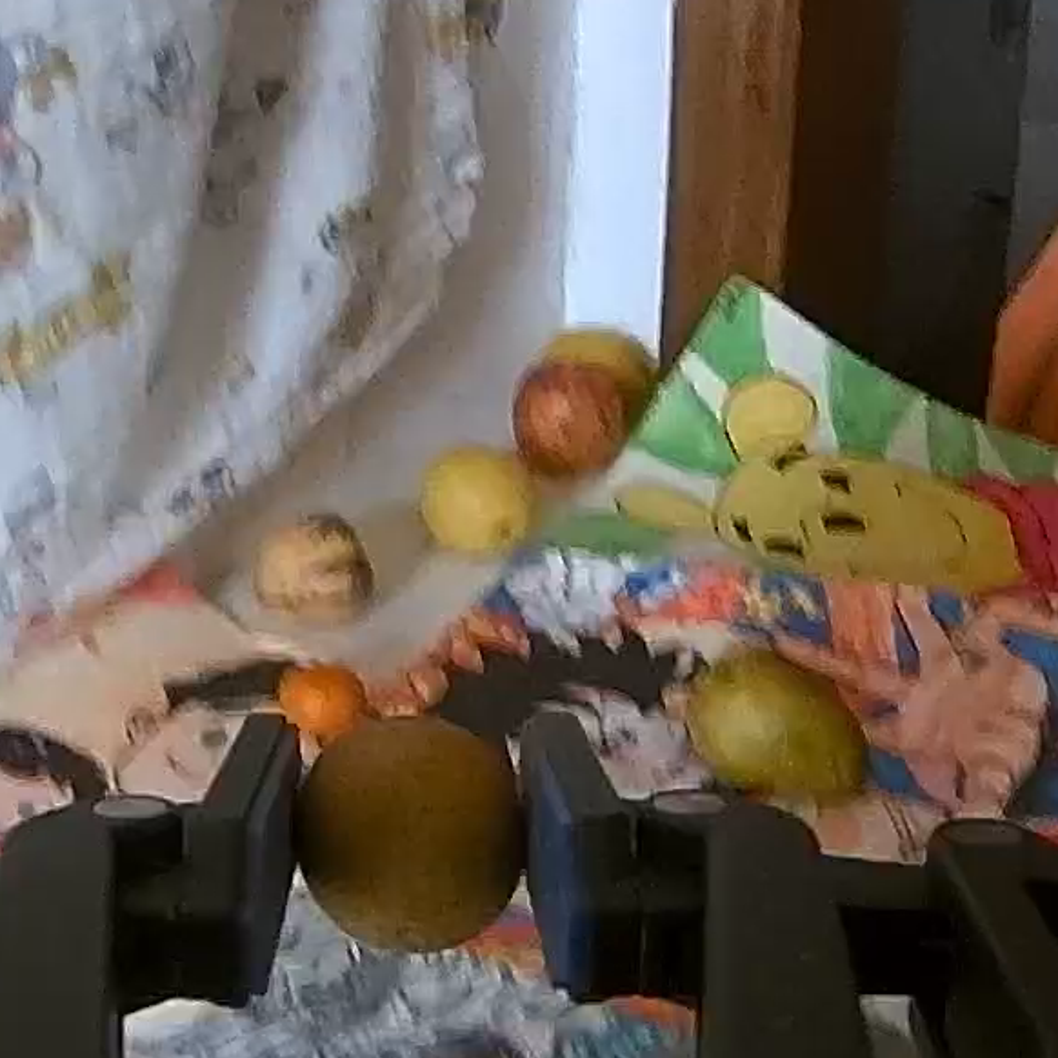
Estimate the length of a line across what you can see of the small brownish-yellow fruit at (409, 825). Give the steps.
Real size ~ 2.5 cm
Edges: (409, 718), (409, 949)
Size in pixels = 949 - 718 = 231 px
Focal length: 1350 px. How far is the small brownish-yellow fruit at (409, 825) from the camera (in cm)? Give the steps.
Distance = focal length * real size / size in pixels = 1350 * 2.5 / 231 = 14.6 cm
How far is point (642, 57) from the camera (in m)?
0.79
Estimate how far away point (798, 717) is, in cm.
47.2
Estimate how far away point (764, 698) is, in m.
0.48
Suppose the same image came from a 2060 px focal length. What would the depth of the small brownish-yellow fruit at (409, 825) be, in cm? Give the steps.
Distance = focal length * real size / size in pixels = 2060 * 2.5 / 231 = 22.3 cm
